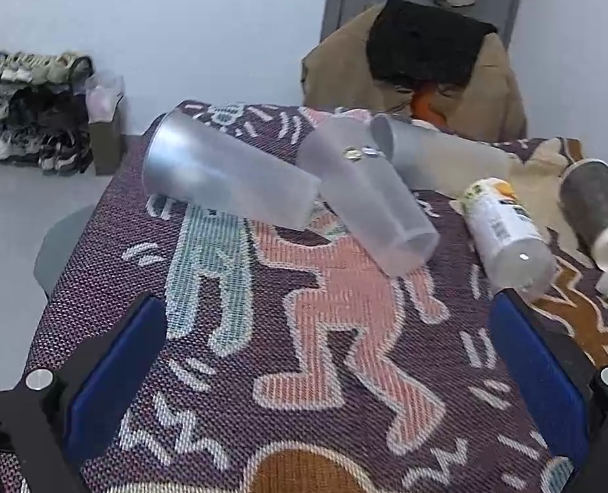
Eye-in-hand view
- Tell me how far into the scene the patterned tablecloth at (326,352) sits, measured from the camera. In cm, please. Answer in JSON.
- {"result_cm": 28.0}
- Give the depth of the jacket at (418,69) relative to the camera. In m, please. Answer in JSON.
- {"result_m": 0.912}
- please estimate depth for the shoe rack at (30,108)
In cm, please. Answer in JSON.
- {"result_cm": 145.4}
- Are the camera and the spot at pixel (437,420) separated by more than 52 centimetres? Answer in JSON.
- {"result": false}
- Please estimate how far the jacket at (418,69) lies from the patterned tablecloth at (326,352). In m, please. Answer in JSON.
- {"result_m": 0.858}
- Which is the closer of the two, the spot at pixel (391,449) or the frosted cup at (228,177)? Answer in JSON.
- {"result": "spot at pixel (391,449)"}
